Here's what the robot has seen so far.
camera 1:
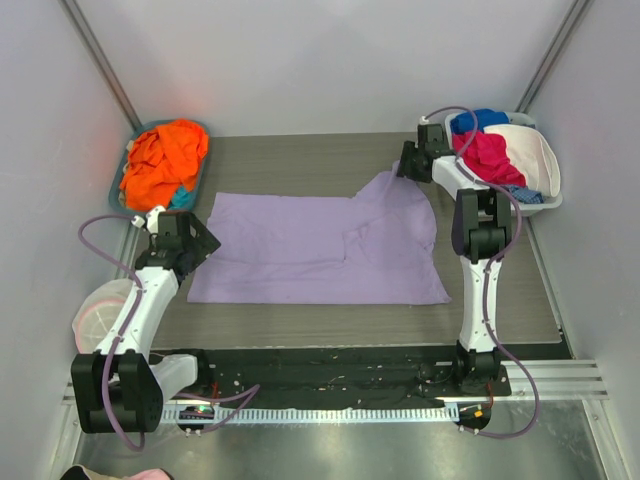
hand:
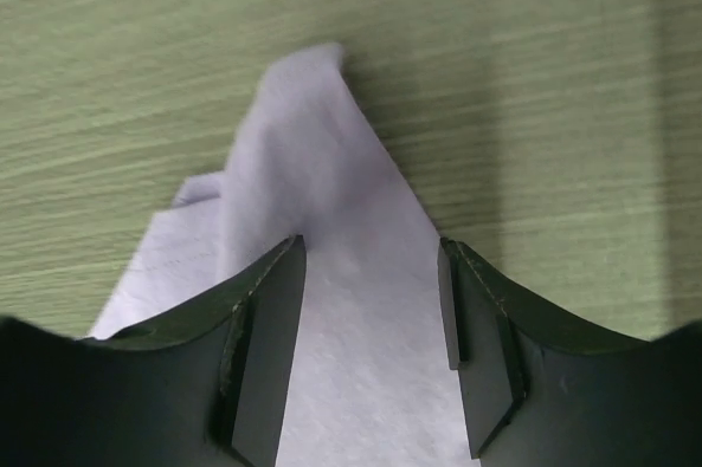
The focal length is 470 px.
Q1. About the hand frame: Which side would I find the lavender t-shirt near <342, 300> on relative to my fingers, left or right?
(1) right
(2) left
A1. (2)

